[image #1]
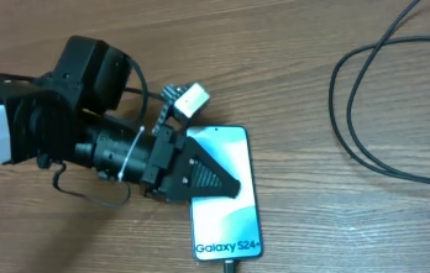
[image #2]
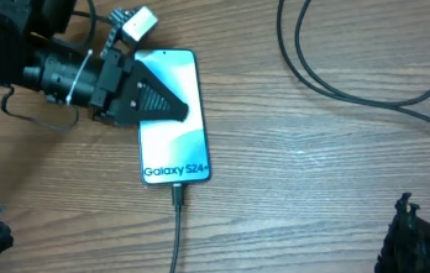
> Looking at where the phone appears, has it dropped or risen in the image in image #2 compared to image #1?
risen
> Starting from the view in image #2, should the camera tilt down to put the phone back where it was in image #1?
no
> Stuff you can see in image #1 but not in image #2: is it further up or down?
up
